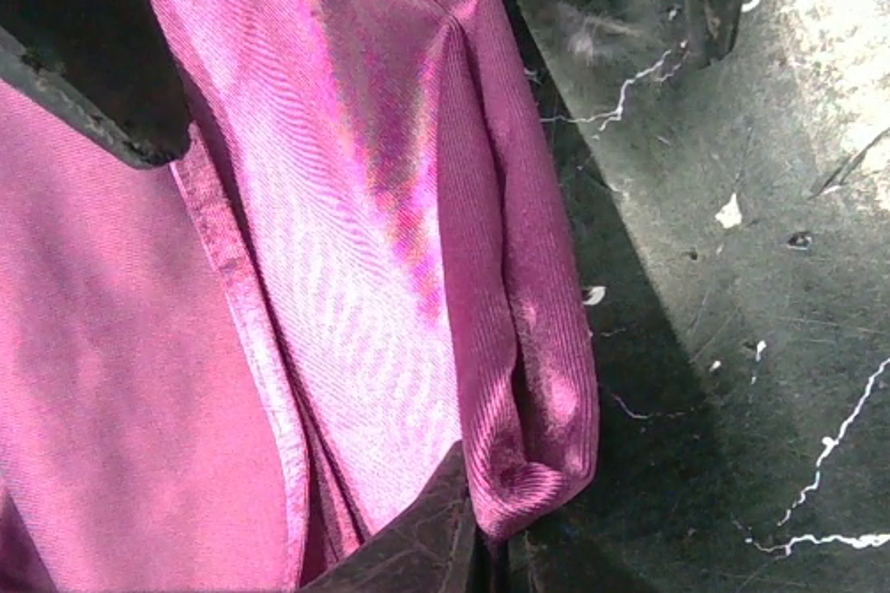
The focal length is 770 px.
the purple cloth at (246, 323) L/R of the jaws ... left
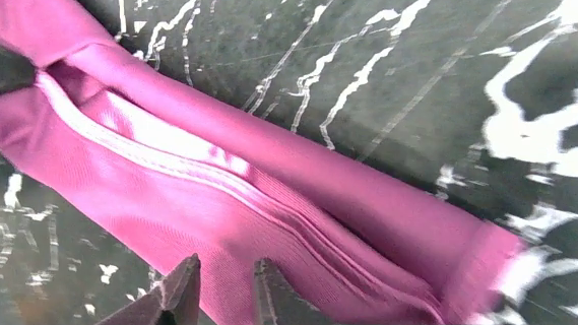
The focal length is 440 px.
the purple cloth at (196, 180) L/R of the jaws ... left
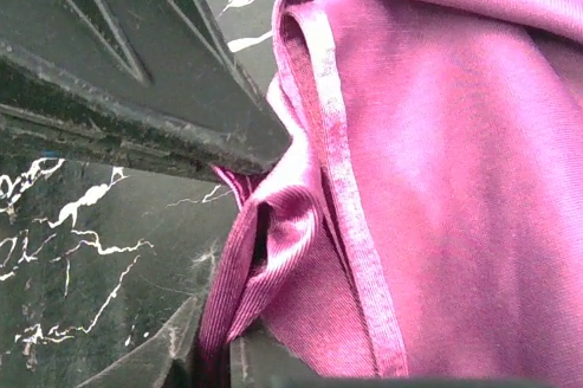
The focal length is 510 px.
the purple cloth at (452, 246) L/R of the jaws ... right
